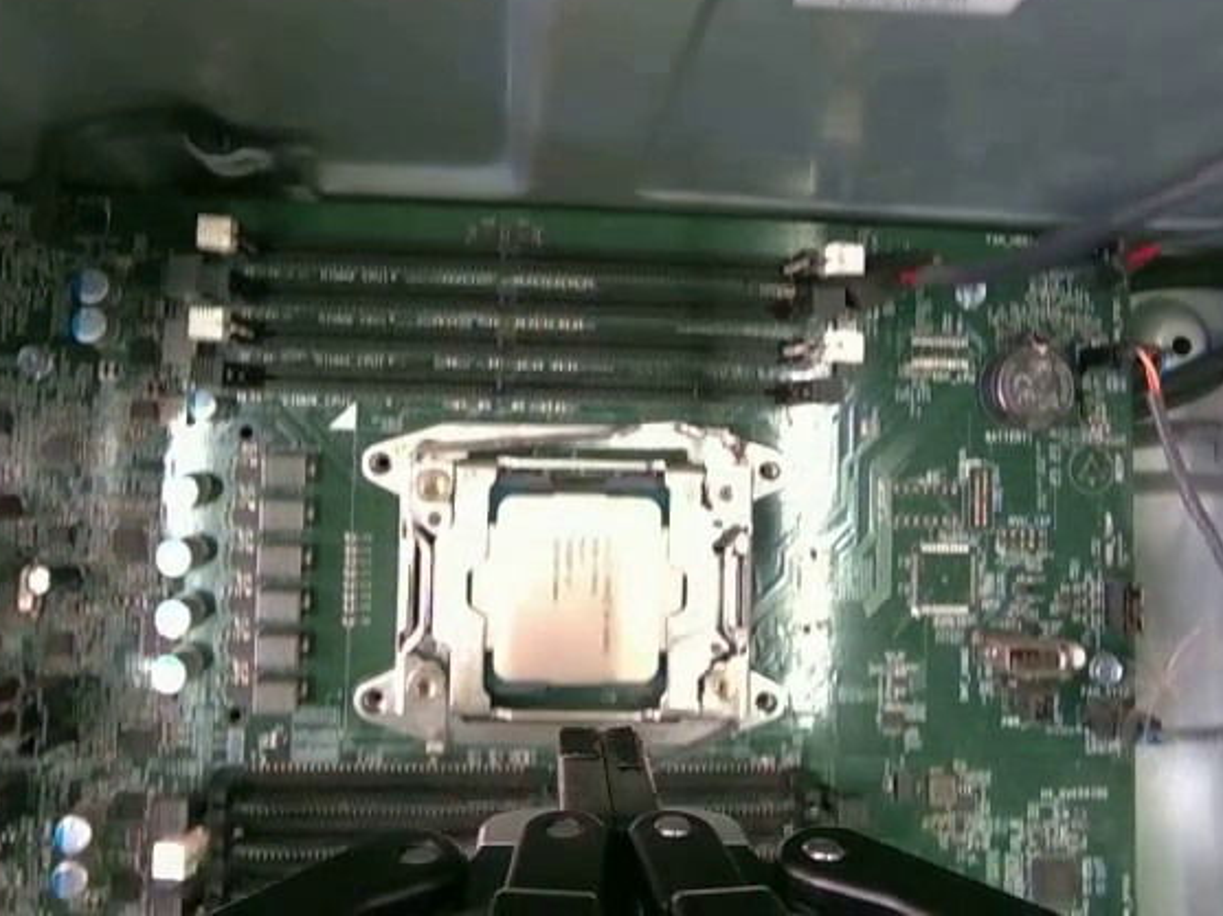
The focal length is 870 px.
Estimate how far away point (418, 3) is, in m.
0.13
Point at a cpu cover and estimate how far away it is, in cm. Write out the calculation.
Position in the image: (569, 468)
Endpoints: (396, 586), (752, 586)
Size in the image = 752 - 396 = 356 px
Actual size ≈ 8.4 cm
Distance = focal length · actual size / size in the image = 870 · 8.4 / 356 = 20.5 cm
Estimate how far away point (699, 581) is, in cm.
20.4
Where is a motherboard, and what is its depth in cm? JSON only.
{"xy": [960, 587], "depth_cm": 21.6}
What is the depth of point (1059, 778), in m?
0.22
